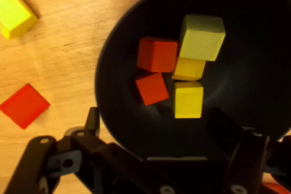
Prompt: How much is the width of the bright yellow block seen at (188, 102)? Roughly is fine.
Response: 1 inch

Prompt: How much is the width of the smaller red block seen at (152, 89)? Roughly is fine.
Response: 1 inch

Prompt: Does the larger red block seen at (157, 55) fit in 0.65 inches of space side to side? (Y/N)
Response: N

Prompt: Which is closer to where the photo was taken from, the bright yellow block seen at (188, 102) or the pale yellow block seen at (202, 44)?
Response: the pale yellow block

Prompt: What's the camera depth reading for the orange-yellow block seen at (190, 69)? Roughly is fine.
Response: 8 inches

